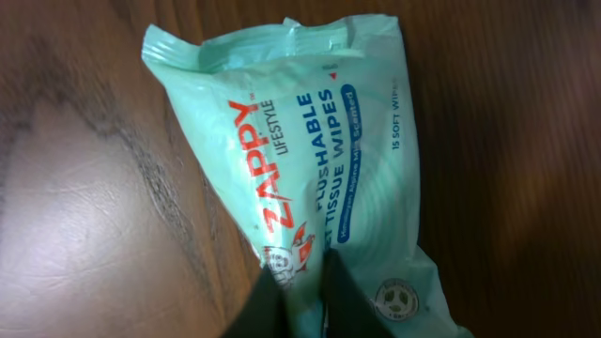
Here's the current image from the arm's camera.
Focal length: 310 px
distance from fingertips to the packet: 5.6 centimetres
